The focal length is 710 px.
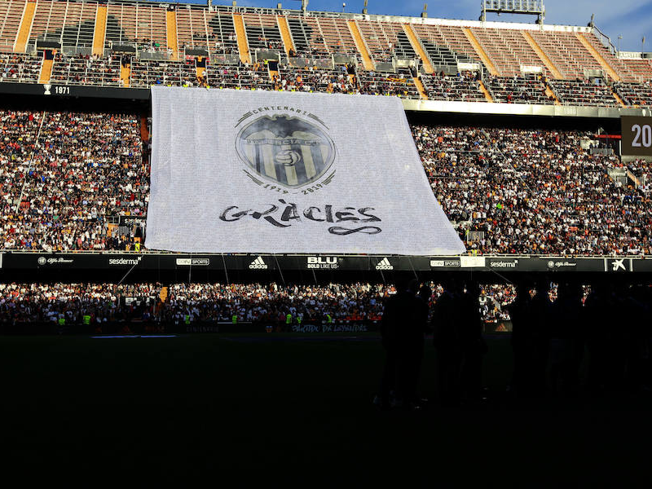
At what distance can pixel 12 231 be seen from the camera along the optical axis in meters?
38.6

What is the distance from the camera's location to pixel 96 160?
45.6 metres

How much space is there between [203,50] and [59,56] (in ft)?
35.8

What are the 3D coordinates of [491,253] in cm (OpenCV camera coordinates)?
(989, 51, 4279)

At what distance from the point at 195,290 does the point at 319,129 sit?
14.7 meters

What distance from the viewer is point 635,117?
54.6 meters

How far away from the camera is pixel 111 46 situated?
55.1 metres

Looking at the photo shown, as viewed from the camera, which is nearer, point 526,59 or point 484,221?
point 484,221

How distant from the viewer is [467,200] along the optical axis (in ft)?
155

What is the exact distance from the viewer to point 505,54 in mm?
62724

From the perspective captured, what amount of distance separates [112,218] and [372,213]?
15.0 meters

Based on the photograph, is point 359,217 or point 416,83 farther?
point 416,83

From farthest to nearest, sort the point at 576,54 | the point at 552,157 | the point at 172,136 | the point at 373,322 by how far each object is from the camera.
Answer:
the point at 576,54 > the point at 552,157 > the point at 172,136 > the point at 373,322

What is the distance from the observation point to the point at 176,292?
127 feet

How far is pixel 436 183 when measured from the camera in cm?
4850

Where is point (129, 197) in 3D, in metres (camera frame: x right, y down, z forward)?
(-11.77, -2.81, 42.65)

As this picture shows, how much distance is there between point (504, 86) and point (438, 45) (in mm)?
8156

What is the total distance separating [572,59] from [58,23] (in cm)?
4385

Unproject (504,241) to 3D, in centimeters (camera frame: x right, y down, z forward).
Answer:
(1087, -17, 4381)

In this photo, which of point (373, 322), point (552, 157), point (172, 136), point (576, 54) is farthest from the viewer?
point (576, 54)

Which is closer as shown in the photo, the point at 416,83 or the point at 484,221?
the point at 484,221

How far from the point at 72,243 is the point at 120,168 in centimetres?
842

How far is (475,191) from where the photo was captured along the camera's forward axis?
4824cm
